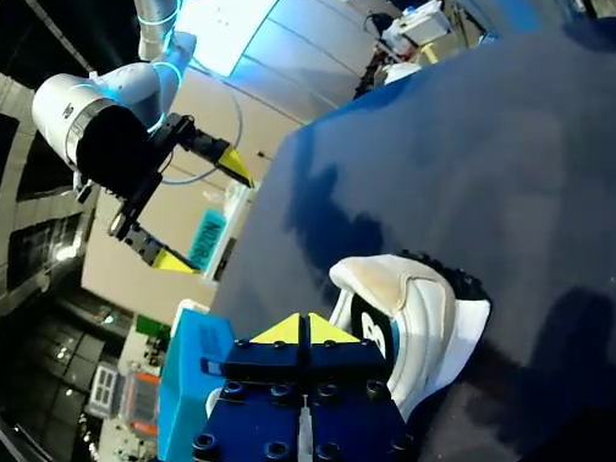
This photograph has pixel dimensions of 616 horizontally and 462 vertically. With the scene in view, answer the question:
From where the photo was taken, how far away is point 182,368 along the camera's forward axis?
14.95 inches

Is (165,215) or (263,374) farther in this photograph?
(165,215)

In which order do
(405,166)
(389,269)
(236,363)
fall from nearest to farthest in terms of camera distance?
(236,363) < (389,269) < (405,166)

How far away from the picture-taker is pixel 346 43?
6.871 ft

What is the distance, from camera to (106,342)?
5.29 m

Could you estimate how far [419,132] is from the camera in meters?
0.31

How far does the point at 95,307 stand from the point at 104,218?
5.71m

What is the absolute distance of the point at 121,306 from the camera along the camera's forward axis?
6.651 feet

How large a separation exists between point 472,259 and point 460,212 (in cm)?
5.2

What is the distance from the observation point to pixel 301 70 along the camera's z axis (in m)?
2.02

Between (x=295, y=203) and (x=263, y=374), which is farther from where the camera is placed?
(x=295, y=203)

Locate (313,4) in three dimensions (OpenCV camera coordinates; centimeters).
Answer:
(6.1, -224.4, 183.5)

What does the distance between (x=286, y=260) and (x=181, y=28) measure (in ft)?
6.17

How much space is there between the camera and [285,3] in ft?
5.75

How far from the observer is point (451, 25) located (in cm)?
138.7

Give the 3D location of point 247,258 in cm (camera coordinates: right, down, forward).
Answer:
(-18.1, 8.4, 75.9)

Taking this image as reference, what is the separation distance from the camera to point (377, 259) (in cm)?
15.4

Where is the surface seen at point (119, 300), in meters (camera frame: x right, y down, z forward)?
(-1.871, 0.719, 2.010)

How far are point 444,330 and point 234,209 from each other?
160.9cm

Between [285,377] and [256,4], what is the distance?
200.0 cm

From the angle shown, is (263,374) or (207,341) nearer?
(263,374)

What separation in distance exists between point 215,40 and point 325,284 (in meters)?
1.87

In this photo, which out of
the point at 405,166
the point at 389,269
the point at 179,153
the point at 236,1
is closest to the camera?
the point at 389,269
